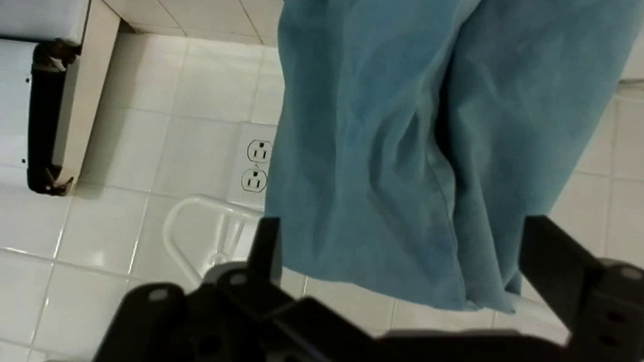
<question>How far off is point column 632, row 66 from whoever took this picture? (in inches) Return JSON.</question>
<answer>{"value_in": 16.9}</answer>
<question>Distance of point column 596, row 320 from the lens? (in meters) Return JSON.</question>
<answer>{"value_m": 0.091}</answer>
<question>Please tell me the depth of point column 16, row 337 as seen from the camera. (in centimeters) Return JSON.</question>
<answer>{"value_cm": 58.5}</answer>
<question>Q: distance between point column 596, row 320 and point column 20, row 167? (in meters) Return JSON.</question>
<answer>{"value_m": 0.587}</answer>
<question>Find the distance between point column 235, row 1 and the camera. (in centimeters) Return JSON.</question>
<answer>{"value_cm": 51.6}</answer>
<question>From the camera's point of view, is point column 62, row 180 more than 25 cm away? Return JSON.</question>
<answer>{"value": true}</answer>
